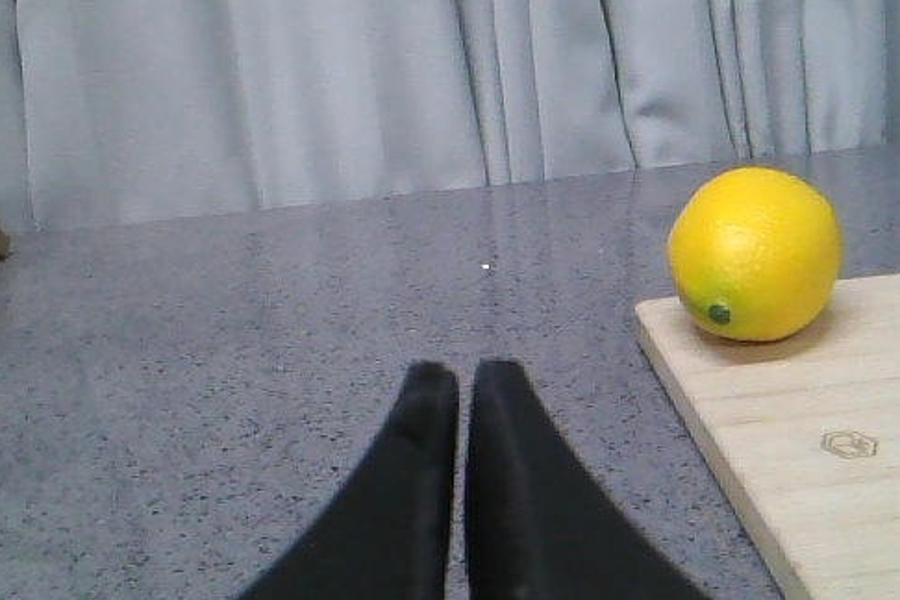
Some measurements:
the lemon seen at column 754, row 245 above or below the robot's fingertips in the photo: above
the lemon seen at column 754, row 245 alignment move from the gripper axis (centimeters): 11.3 right; 7.9 down
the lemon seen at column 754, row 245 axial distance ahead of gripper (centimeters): 21.8
